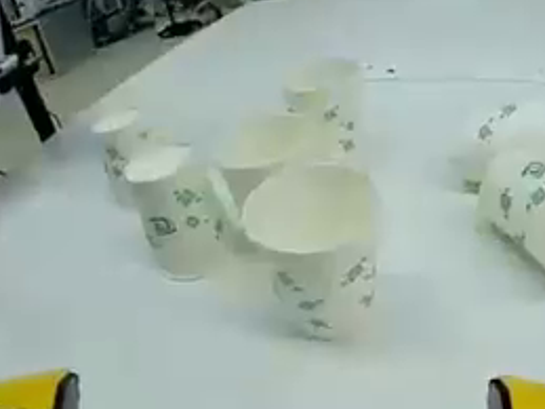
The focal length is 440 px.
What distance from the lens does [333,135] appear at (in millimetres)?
376

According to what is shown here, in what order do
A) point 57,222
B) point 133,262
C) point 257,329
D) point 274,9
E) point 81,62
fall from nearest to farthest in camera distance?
point 257,329
point 133,262
point 57,222
point 274,9
point 81,62

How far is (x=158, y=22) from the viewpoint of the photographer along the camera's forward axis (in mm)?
4706

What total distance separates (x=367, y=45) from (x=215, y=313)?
20.79 inches

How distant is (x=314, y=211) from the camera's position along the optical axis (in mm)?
227

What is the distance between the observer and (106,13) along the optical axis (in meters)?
4.60

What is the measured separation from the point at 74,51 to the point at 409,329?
494.8cm

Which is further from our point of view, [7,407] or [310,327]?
[310,327]

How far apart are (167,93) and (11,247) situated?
0.37 metres

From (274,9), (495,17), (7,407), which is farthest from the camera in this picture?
(274,9)

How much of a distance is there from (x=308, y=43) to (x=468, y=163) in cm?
49.5

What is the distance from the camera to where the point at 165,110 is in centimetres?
62.7

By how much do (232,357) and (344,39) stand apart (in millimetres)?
605

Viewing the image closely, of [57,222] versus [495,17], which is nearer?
[57,222]

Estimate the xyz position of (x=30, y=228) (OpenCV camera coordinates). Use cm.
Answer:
(-27.1, 3.2, 44.3)

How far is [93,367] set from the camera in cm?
27.5

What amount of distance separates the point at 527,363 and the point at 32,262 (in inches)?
16.55

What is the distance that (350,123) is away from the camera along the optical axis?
377 mm

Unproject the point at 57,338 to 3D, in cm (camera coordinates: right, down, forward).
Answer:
(-16.5, 10.6, 30.3)

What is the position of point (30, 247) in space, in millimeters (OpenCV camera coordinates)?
(-254, 50, 415)

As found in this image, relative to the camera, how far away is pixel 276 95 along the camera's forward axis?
1.876ft

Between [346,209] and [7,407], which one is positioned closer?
[7,407]

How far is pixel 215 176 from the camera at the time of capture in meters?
0.44
